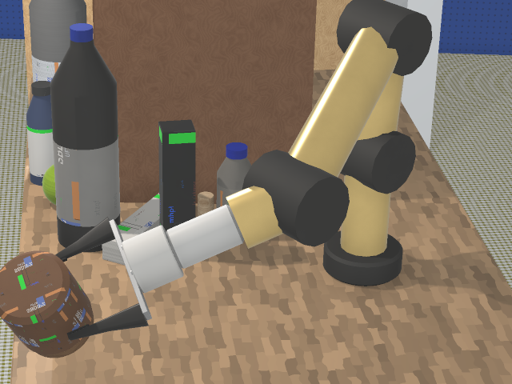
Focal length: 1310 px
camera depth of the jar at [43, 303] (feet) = 5
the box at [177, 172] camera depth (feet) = 6
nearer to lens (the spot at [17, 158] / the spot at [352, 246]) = spot at [352, 246]
